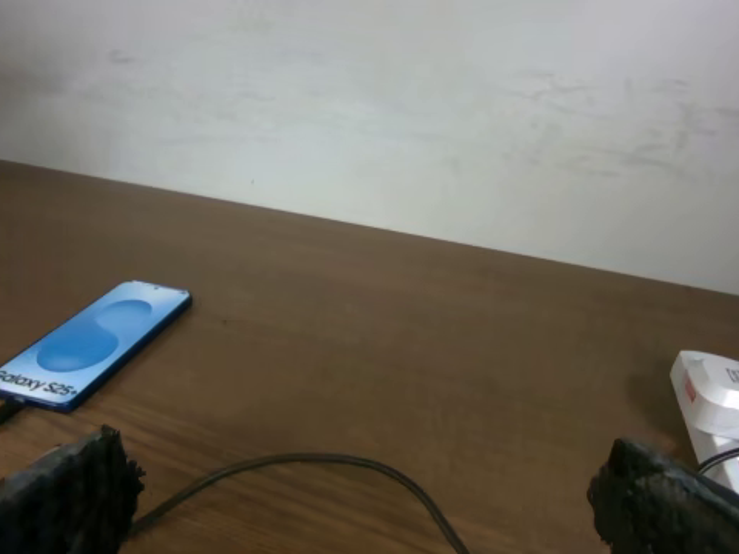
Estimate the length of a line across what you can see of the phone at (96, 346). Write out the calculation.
Real span ≈ 15.7 cm
Edge pixels: (20, 399), (180, 289)
Span in the image = √((180 − 20)² + (399 − 289)²) = 194 px
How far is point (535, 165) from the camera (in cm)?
56.4
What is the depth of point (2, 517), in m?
0.064
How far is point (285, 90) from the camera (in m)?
0.611
